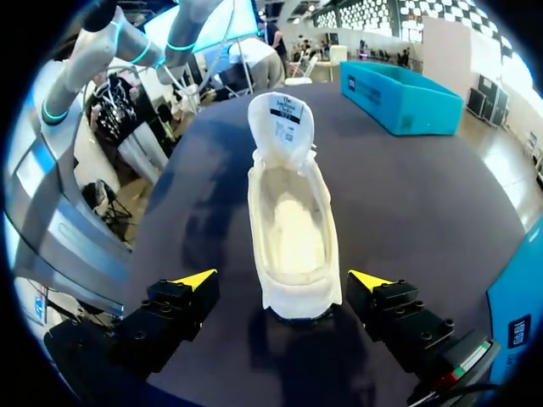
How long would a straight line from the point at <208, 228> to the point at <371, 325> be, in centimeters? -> about 27.3 centimeters
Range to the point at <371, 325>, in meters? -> about 0.068 meters
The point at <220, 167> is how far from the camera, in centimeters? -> about 38.1 centimeters
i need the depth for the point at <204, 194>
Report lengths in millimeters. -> about 334 millimeters
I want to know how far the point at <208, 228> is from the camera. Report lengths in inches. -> about 11.1 inches
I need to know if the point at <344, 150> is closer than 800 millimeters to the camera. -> yep
